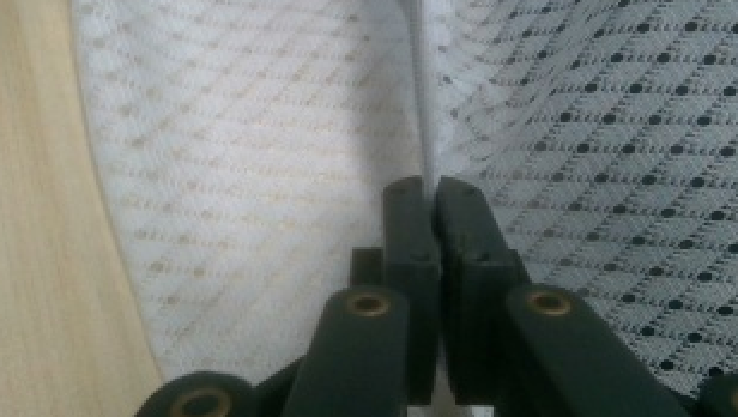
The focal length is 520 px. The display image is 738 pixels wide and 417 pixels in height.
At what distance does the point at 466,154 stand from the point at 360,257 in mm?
34

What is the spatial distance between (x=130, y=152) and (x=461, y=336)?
0.241 ft

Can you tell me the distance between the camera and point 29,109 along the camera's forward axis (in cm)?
10.5

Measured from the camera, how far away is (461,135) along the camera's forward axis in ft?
0.36

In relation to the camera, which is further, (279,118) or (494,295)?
(279,118)

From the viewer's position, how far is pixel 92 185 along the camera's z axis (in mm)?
104

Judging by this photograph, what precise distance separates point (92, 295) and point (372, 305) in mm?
58

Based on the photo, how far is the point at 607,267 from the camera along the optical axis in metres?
0.09

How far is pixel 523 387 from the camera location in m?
0.07

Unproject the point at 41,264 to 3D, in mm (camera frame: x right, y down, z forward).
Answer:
(-61, 11, 99)

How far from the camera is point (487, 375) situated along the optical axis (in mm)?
80

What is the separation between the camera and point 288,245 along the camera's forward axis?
10.8 cm

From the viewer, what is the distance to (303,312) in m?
0.11

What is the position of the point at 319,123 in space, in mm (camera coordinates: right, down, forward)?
(-11, -19, 116)

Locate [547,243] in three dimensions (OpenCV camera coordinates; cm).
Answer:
(3.4, 0.7, 9.9)

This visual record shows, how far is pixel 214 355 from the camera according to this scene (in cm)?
10.0

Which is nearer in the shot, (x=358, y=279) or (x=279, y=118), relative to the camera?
(x=358, y=279)

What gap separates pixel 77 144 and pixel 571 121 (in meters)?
0.10

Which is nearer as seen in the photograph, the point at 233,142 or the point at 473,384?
the point at 473,384

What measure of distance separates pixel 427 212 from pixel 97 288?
64 millimetres

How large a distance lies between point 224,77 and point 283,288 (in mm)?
48
